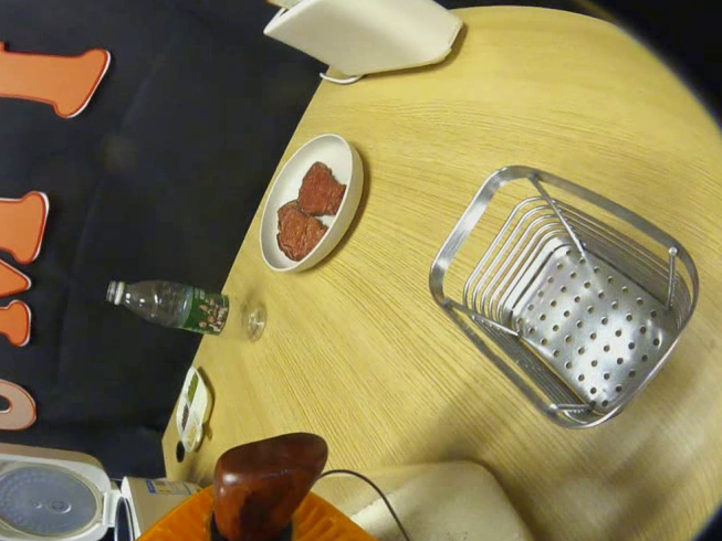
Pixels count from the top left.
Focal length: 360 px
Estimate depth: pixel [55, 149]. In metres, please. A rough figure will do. 0.39 metres
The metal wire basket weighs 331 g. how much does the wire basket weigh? 331 g
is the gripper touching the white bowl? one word No
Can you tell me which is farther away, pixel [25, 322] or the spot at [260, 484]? pixel [25, 322]
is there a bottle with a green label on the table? Yes, a clear bottle with a green label is there.
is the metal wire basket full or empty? Empty
